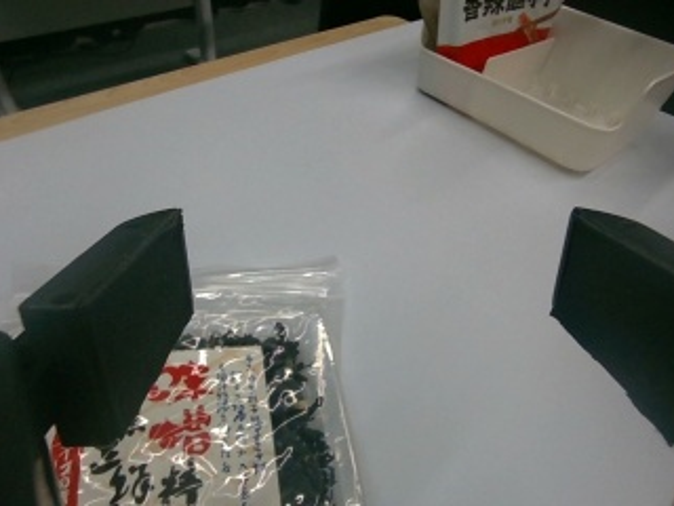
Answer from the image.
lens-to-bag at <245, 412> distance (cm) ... 21.7
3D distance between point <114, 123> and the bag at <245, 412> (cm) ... 32.1
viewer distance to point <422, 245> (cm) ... 33.9
